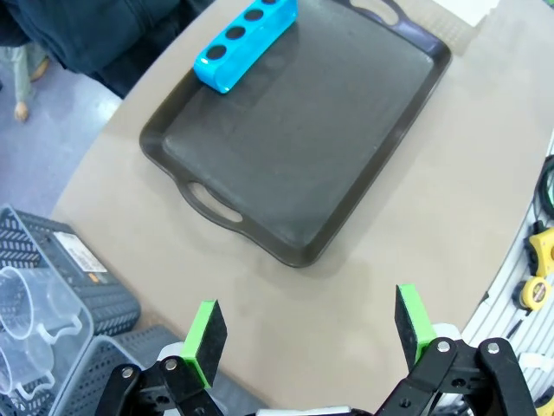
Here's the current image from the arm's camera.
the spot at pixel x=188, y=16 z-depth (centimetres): 54.6
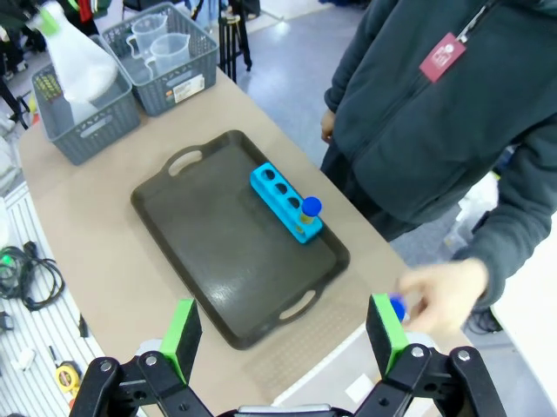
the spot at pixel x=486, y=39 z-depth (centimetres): 32.9
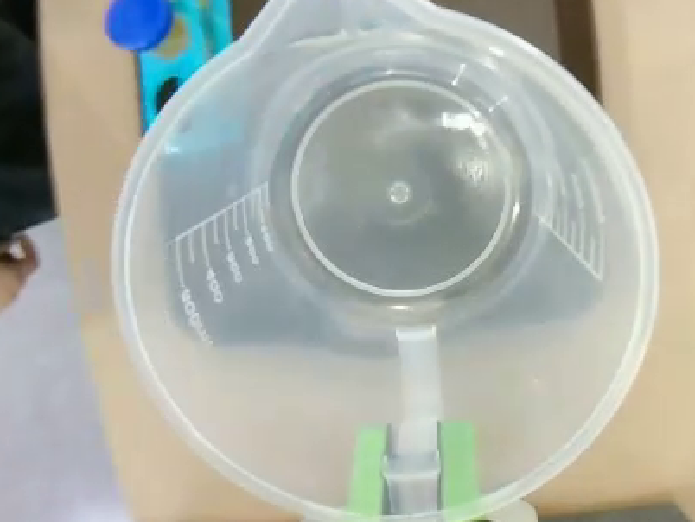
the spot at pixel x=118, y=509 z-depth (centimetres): 155.8
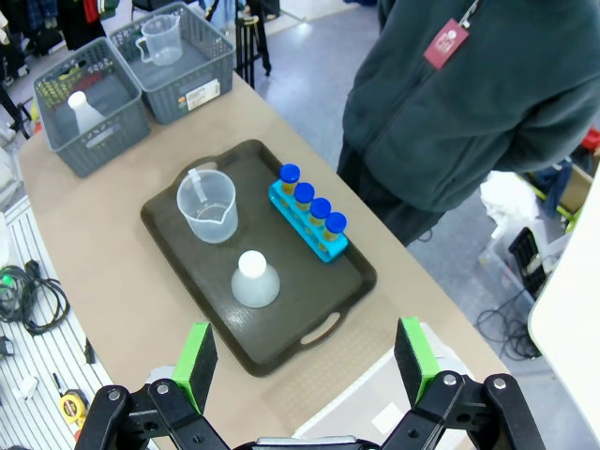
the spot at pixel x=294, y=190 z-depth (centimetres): 55.2
